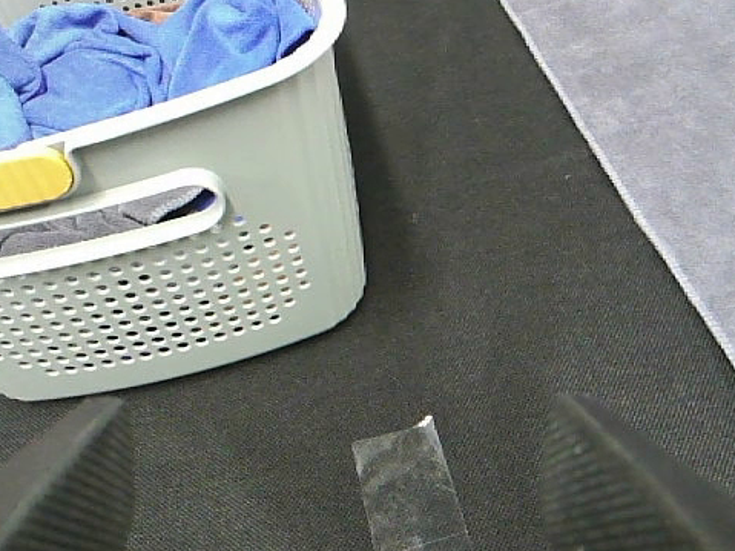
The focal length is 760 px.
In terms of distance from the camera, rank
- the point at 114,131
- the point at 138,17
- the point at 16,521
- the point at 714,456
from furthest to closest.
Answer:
the point at 138,17
the point at 714,456
the point at 114,131
the point at 16,521

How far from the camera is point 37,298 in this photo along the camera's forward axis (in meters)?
0.349

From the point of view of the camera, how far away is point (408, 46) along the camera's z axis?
1.970 ft

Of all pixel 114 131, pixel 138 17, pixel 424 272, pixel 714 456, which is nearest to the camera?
pixel 114 131

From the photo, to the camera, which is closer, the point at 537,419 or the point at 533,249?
the point at 537,419

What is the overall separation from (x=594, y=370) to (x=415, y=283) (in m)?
0.112

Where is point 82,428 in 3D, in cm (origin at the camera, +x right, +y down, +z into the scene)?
(-3.8, 2.1, 10.1)

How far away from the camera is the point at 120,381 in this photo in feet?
1.366

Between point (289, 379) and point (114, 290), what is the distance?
0.375ft

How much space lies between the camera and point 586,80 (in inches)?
21.55

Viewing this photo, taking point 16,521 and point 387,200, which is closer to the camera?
point 16,521

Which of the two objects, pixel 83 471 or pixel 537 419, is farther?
pixel 537 419

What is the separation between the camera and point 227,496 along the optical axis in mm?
386

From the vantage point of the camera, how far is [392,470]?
384 mm

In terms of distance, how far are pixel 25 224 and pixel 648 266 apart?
1.082 feet

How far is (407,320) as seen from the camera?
17.25 inches

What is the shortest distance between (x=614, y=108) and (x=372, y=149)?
0.551ft

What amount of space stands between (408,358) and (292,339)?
0.216 feet

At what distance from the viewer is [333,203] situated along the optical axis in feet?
1.200

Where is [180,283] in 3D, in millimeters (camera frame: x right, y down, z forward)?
(-90, 4, 361)

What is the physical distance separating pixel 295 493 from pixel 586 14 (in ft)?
1.417

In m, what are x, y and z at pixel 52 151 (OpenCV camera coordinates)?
(-0.116, -0.046, 0.275)

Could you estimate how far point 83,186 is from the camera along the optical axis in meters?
0.295
